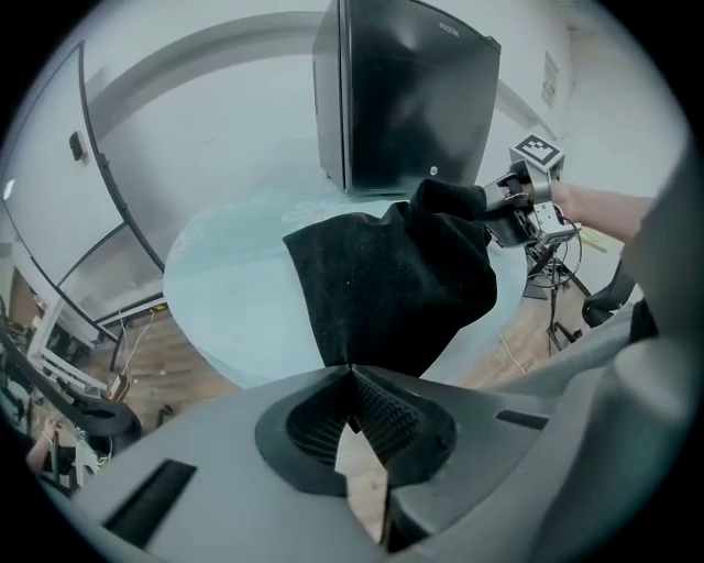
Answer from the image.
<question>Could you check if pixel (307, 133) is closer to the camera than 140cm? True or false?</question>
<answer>true</answer>
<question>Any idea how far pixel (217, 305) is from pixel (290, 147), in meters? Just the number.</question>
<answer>0.82</answer>
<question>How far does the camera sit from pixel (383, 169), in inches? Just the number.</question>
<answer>12</answer>
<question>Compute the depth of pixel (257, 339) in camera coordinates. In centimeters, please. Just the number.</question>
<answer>16</answer>
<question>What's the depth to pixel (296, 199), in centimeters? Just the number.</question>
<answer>40</answer>
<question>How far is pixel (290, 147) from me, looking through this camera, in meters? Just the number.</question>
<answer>0.64</answer>
